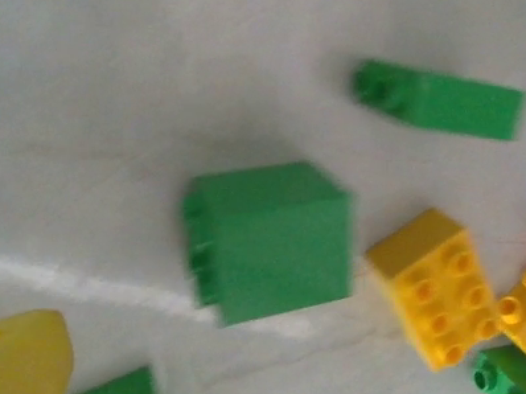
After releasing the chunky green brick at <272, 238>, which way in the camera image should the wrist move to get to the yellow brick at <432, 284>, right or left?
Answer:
right
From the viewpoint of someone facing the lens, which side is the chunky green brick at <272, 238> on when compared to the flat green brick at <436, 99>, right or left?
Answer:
right
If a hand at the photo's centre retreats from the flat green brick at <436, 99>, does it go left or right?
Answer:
left
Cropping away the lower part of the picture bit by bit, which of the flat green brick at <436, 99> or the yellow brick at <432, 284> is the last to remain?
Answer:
the flat green brick
